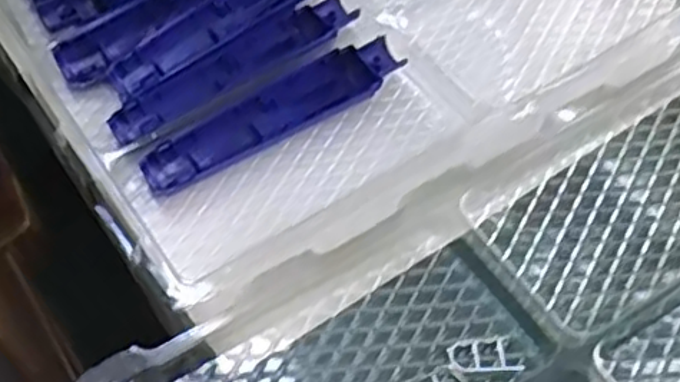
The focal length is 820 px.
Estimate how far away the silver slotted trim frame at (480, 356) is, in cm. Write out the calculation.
Endpoints: (447, 363), (523, 359)
Actual span ≈ 3.9 cm
Span in pixels = √((523 - 447)² + (363 - 359)²) = 76 px
Distance = focal length × actual span / span in pixels = 820 × 3.9 / 76 = 42.1 cm
